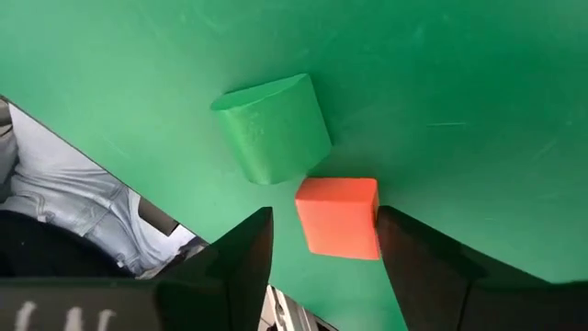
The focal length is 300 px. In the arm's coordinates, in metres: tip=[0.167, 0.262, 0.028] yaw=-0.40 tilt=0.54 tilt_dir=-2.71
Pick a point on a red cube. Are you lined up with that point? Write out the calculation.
Red cube: pixel (339, 218)
Where the gripper would land: (324, 215)
Gap right in the image ≈ 0.005 m
Gap up in the image ≈ 0.000 m
Image right, in the arm's axes = (cos(yaw), sin(yaw)) = (cos(-0.40), sin(-0.40)) = (0.921, -0.389)
Image up, in the arm's axes = (-sin(yaw), cos(yaw)) = (0.389, 0.921)
Move = gap right × image right + gap up × image up = 0.005 × (0.921, -0.389) + 0.000 × (0.389, 0.921) = (0.005, -0.002) m
New position = tip + move = (0.167, 0.262) + (0.005, -0.002) = (0.172, 0.260) m
Distance to move = √(0.005² + (-0.002)²) = 0.005 m
Lined up (within 0.02 m)? 0.005 < 0.02, so yes
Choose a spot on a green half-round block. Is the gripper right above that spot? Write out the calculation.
Green half-round block: pixel (274, 128)
Where the gripper would land: (324, 215)
Gap right in the image ≈ -0.016 m
Gap up in the image ≈ 0.038 m
Image right, in the arm's axes = (cos(yaw), sin(yaw)) = (cos(-0.40), sin(-0.40)) = (0.921, -0.389)
Image up, in the arm's axes = (-sin(yaw), cos(yaw)) = (0.389, 0.921)
Move = gap right × image right + gap up × image up = -0.016 × (0.921, -0.389) + 0.038 × (0.389, 0.921) = (0.000, 0.041) m
New position = tip + move = (0.167, 0.262) + (0.000, 0.041) = (0.167, 0.303) m
Distance to move = √(0.000² + 0.041²) = 0.041 m
Lined up (within 0.02 m)? 0.041 ≥ 0.02, so no
